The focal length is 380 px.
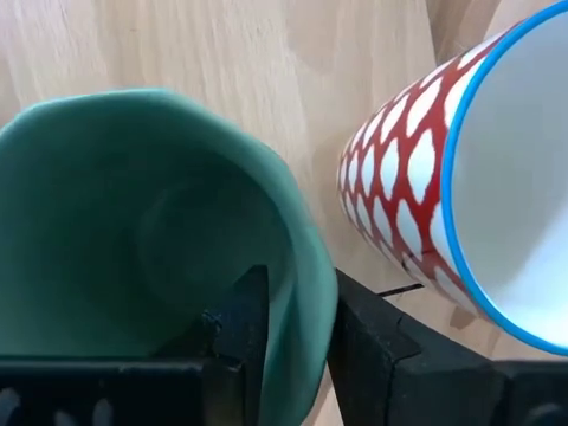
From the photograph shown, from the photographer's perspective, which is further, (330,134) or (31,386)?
(330,134)

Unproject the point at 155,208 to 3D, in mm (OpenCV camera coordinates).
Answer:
(-53, -2, 155)

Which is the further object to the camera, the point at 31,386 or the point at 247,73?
the point at 247,73

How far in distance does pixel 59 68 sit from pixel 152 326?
0.388 feet

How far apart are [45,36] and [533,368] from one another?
0.199 m

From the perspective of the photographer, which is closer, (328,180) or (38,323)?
(38,323)

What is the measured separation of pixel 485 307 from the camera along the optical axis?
85 millimetres

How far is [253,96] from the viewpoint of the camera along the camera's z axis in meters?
0.178

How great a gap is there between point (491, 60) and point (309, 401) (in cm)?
7.7

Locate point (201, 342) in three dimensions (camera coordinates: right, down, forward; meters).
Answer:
(-0.014, 0.021, 0.062)

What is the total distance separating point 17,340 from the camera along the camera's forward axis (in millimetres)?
92

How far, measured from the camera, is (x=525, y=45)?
0.284 ft

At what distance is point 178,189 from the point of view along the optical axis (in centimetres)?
15.5

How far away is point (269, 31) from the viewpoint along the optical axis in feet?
0.581

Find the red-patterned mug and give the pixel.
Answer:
(497,188)

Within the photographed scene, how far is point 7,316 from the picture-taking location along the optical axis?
0.092 m

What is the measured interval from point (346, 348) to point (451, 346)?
22mm

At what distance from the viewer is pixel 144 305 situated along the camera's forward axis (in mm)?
152
